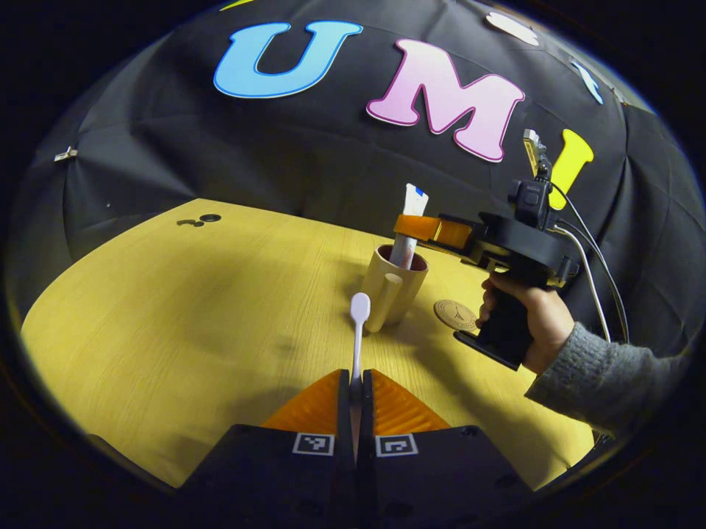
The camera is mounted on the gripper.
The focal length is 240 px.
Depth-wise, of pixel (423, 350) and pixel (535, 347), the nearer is pixel (535, 347).
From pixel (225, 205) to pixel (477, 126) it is 66cm.
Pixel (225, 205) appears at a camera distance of 55cm.
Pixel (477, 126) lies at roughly 39cm from the camera.
